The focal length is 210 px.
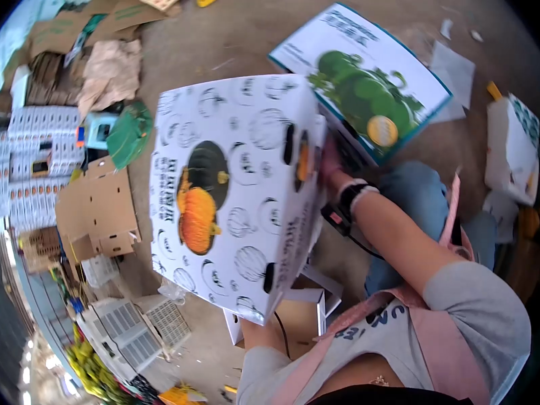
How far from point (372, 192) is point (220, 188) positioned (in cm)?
25.8

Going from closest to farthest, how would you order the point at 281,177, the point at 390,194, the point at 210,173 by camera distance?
the point at 281,177 < the point at 210,173 < the point at 390,194

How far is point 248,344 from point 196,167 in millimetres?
362

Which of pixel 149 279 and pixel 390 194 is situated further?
pixel 149 279

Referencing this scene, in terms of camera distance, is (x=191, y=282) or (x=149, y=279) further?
(x=149, y=279)

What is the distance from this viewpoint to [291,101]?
222 mm

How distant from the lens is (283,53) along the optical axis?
375mm

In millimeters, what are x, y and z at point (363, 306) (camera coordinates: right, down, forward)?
(128, 139, 234)

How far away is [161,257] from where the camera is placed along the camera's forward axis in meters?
0.342

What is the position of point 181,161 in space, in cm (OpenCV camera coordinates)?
(-13.5, -6.4, 29.3)

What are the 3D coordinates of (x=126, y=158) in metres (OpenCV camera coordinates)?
(-0.840, -0.261, 0.980)

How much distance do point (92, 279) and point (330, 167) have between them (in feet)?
6.609

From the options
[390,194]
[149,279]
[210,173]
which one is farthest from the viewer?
[149,279]

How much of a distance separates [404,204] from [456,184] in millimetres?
146

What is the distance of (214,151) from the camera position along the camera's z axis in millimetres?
267

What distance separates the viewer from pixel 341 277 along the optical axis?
29.89 inches

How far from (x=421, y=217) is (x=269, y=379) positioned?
0.332m

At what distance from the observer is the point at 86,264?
117.8 cm

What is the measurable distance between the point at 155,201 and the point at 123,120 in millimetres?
1070

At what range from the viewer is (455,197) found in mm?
275

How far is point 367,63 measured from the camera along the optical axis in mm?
313

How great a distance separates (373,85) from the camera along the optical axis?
0.319m
